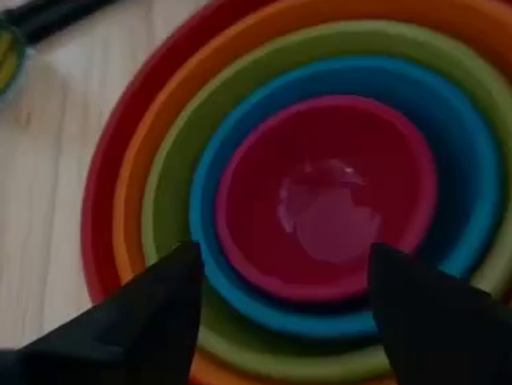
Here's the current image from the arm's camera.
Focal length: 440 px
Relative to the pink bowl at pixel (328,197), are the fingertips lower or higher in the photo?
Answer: lower
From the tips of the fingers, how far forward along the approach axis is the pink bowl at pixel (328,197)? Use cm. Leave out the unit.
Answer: 13.1
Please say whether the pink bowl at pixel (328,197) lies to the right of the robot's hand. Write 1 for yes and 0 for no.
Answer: 1
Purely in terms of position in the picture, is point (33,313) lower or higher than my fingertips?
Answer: lower
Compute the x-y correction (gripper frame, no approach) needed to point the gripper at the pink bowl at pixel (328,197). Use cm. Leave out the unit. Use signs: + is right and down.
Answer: [2.9, 3.3]
